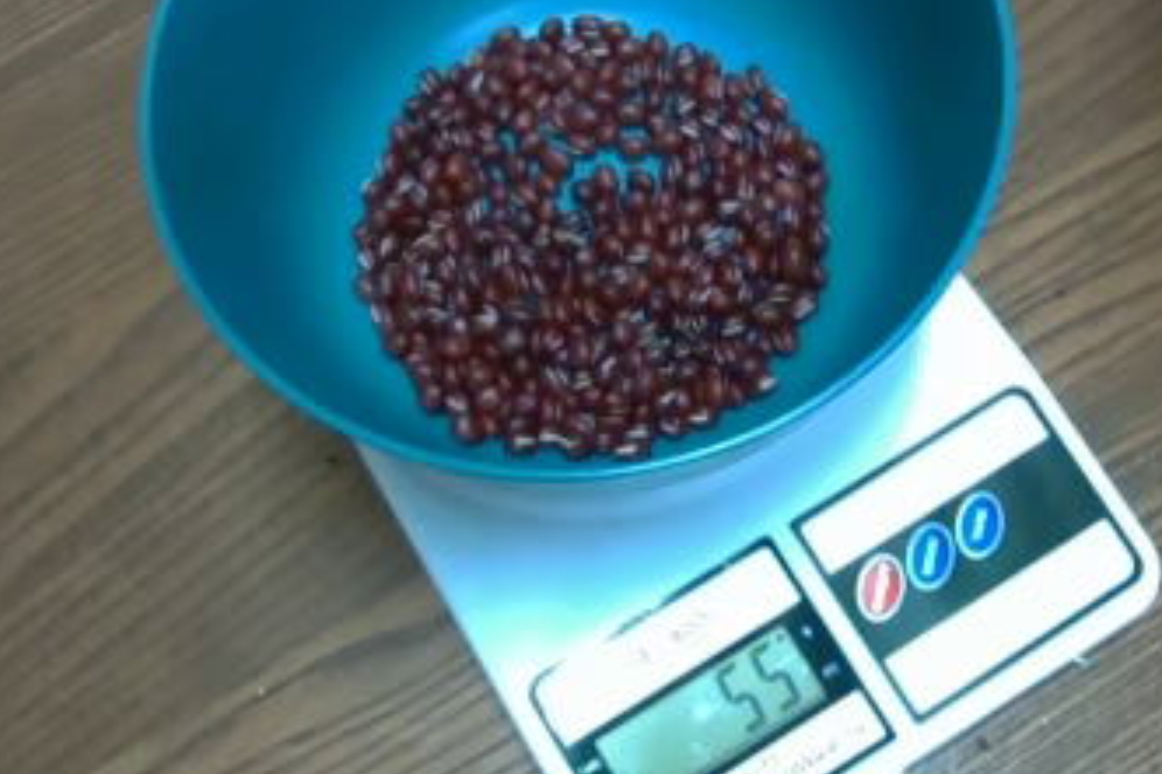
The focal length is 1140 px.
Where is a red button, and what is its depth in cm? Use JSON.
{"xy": [880, 586], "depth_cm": 27.0}
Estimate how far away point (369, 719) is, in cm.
28.5
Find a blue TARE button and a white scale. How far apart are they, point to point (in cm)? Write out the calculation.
Blue TARE button: pixel (981, 523), depth ≈ 27.3 cm
White scale: pixel (747, 625), depth ≈ 26.8 cm
Offset in the image plane ≈ 6.2 cm
Depth offset = 27.3 − 26.8 = 0.5 cm
Straight-line distance = √(offset in the image plane² + depth offset²) = √(6.2² + 0.5²) = 6.2 cm
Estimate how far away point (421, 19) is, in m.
0.28
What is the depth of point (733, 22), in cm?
28.0
